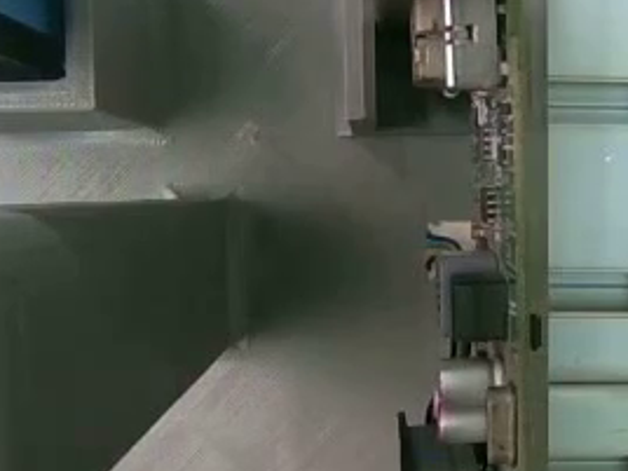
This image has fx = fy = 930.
The spot at (603,310) has a depth from the camera of 0.191 m.
The spot at (591,12) sits 0.188 m from the camera.
Measured point to point, the spot at (603,310) and the spot at (591,12) are 0.062 m apart.
The spot at (615,31) lies at roughly 0.187 m from the camera.
Measured in 3D, the distance from the spot at (444,22) to the spot at (36,287) is 0.070 m.
The camera sees the spot at (444,22) at a depth of 0.112 m.
Along the camera's viewing axis, the spot at (237,263) is 0.187 m out.
